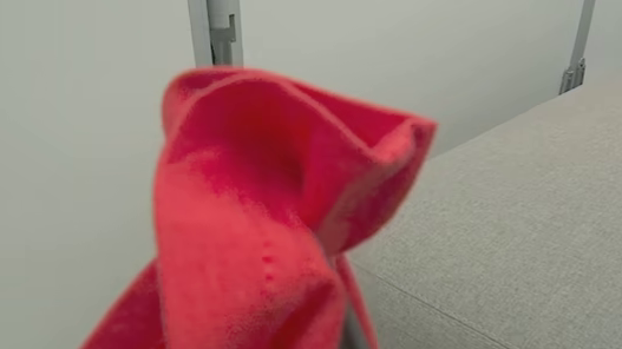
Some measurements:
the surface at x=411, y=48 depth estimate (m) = 1.035
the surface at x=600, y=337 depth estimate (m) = 0.419
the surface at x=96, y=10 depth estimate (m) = 0.622
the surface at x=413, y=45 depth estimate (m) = 1.038
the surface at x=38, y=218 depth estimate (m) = 0.638
